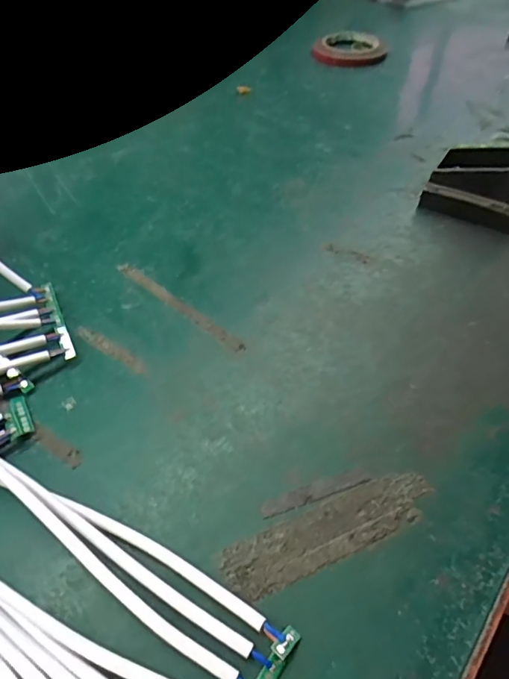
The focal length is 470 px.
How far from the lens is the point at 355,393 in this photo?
304mm

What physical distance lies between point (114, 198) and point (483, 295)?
340mm

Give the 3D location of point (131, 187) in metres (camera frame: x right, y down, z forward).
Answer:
(-0.122, -0.150, 0.465)

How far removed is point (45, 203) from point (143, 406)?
265 millimetres

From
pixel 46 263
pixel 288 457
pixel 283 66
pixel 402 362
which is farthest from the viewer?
pixel 283 66

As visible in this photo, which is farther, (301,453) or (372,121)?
(372,121)

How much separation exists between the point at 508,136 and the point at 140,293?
452 mm

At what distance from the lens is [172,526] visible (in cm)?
24.9

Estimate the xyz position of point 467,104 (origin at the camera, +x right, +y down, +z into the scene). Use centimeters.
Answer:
(27.4, -30.2, 60.4)

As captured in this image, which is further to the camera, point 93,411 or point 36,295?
point 36,295

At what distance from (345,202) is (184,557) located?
0.338m

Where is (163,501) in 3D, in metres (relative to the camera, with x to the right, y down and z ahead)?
(-0.050, 0.089, 0.258)

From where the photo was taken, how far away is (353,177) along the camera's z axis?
0.470 metres

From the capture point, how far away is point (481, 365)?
1.038ft

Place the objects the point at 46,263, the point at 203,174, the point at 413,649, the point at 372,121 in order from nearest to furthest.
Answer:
1. the point at 413,649
2. the point at 46,263
3. the point at 203,174
4. the point at 372,121

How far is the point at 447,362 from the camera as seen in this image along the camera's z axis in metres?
0.321

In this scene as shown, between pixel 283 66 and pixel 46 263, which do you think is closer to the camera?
pixel 46 263

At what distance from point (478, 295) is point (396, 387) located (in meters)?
0.117

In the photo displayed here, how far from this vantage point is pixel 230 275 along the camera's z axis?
37.9cm

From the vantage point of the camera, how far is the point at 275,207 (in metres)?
0.441

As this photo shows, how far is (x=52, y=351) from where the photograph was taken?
316mm

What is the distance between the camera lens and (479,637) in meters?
0.218

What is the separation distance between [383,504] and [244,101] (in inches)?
20.67
